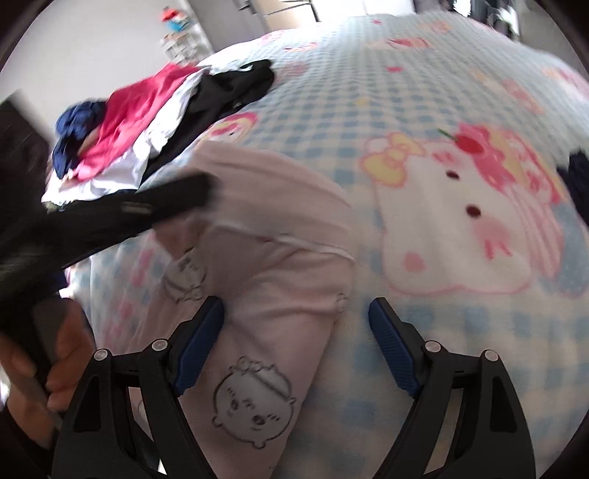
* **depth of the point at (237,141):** 0.261m.
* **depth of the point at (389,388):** 0.081m.
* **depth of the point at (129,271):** 0.179m.
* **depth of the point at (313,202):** 0.111m.
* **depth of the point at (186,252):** 0.117m.
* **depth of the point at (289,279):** 0.103m.
